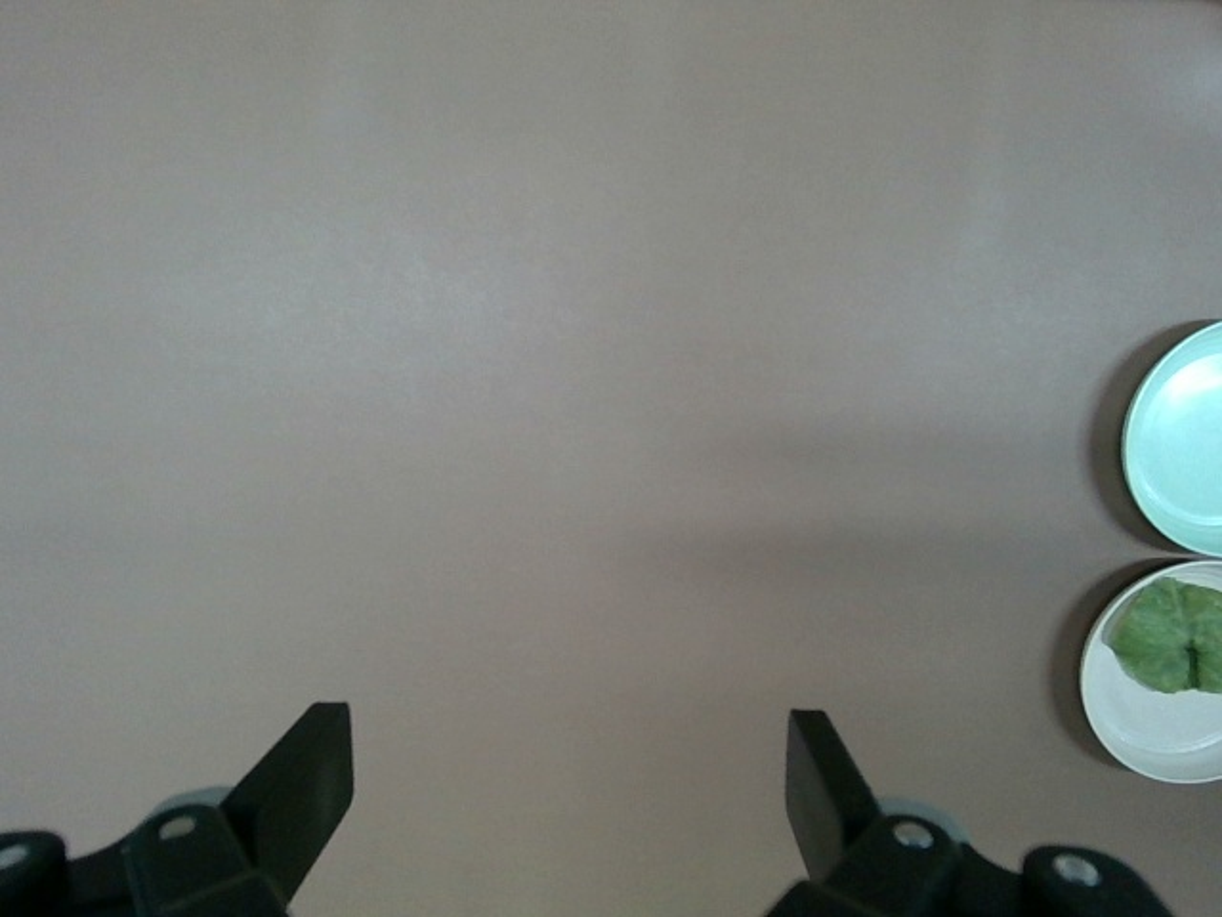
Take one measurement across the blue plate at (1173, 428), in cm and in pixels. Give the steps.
Real size ≈ 15.6 cm
Opposite edges: (1172, 350), (1172, 539)
Apparent size = 539 − 350 = 189 px
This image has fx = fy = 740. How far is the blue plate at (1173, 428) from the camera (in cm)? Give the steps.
Depth = focal length × real size ÷ apparent size = 740 × 15.6 ÷ 189 = 61.1 cm
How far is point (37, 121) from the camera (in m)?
0.580
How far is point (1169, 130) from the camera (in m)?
0.591
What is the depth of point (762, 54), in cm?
58.1
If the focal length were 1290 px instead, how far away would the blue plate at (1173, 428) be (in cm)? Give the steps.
Depth = focal length × real size ÷ apparent size = 1290 × 15.6 ÷ 189 = 106.5 cm
